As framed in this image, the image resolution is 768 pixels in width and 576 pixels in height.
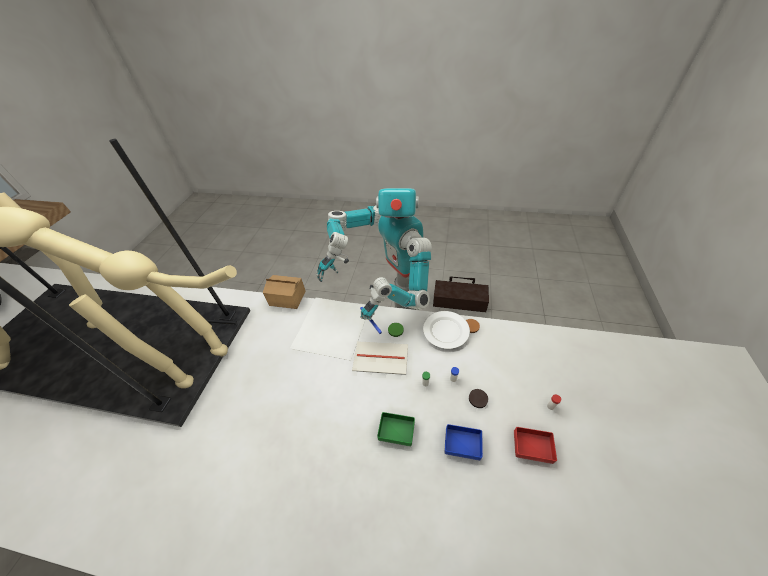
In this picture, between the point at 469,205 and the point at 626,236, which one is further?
the point at 469,205

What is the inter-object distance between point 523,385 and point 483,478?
1.240ft

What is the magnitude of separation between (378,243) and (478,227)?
1035 mm

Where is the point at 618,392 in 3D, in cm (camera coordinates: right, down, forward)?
(86.6, 38.6, 121.0)

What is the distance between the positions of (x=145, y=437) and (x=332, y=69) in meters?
2.969

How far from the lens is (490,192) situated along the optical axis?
3.388m

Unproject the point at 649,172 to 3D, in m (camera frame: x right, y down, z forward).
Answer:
(2.220, -0.966, 2.739)

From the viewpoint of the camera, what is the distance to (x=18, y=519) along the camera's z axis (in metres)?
1.041

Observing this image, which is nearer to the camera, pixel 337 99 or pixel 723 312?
pixel 723 312

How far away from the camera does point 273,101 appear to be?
313.2 cm

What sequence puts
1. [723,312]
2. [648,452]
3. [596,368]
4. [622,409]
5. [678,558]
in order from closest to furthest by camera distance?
1. [678,558]
2. [648,452]
3. [622,409]
4. [596,368]
5. [723,312]

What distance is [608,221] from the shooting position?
3.282m

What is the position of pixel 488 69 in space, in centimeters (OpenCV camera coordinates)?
(83.7, -175.0, 262.4)

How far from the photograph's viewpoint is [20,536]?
1.010 metres

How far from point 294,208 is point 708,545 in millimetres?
3811

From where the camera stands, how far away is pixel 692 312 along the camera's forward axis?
2119mm

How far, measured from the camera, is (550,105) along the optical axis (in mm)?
2723

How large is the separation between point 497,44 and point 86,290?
3.049 metres

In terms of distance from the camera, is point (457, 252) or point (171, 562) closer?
point (171, 562)

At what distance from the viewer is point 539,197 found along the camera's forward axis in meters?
3.326

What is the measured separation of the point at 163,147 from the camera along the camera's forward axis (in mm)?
3650

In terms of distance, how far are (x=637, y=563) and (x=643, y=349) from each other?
2.472 feet

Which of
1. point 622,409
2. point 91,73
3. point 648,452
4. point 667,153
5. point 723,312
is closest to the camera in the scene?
point 648,452
